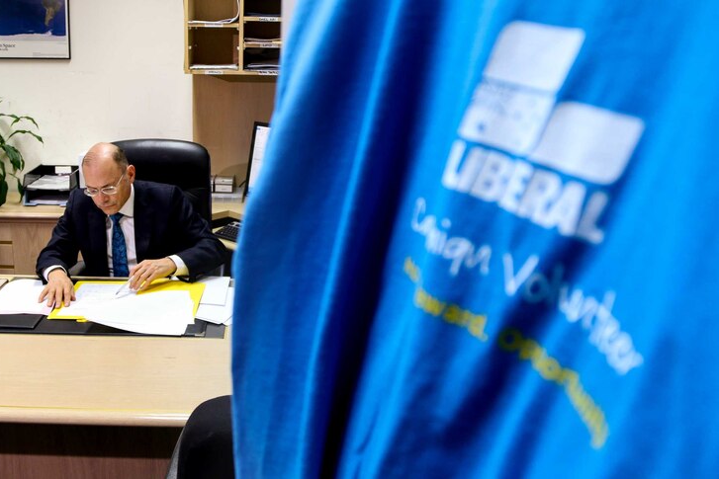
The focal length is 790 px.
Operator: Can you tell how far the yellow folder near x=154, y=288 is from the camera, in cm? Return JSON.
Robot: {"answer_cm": 216}
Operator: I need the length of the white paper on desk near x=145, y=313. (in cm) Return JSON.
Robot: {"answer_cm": 27}
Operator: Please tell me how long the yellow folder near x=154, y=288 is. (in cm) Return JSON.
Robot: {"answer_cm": 44}
